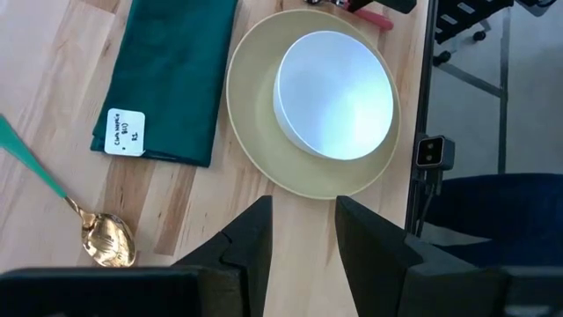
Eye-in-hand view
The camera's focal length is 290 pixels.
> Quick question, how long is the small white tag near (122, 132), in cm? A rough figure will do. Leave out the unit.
5
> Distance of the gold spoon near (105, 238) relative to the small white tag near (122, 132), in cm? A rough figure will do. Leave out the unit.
11
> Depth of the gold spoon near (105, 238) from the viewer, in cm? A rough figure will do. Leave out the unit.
28
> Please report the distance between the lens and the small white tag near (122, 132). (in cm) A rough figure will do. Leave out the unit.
30
